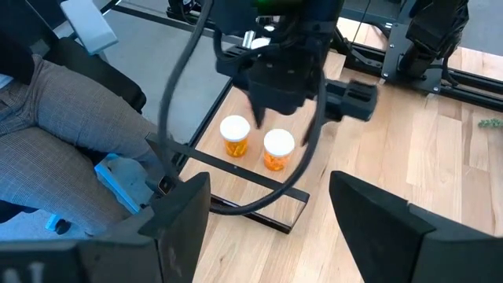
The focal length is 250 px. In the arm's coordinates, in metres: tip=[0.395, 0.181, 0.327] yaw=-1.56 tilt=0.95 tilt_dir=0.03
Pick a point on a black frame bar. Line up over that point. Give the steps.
Black frame bar: pixel (235, 170)
Spot straight below the gripper: (263, 271)
Error right in the picture ≈ -0.032 m
Error up in the picture ≈ 0.080 m
Picture right, in the arm's axes = (cos(yaw), sin(yaw)) = (cos(-1.56), sin(-1.56)) = (0.011, -1.000)
Picture up, in the arm's axes = (-sin(yaw), cos(yaw)) = (1.000, 0.011)
Move = error right * picture right + error up * picture up = -0.032 * (0.011, -1.000) + 0.080 * (1.000, 0.011) = (0.080, 0.033) m
New position = tip + move = (0.395, 0.181) + (0.080, 0.033) = (0.475, 0.214) m
Length of the move = sqrt(0.080^2 + 0.033^2) = 0.087 m
Lined up to begin with (within 0.02 m)? 0.087 >= 0.02, so no
